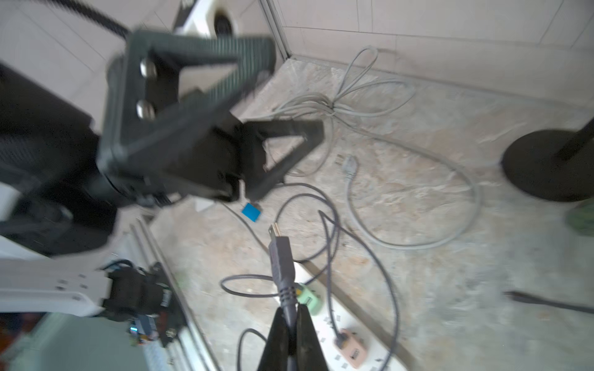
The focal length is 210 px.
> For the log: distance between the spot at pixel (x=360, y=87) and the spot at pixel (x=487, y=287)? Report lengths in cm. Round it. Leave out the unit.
47
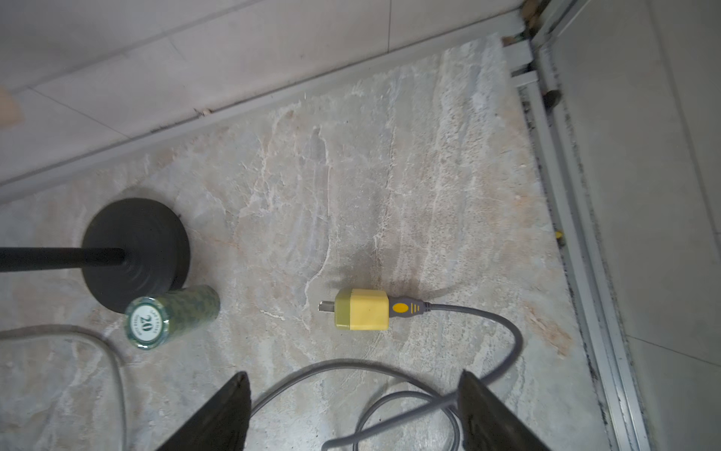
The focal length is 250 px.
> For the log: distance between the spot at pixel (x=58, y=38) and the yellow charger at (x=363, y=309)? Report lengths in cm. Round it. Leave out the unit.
28
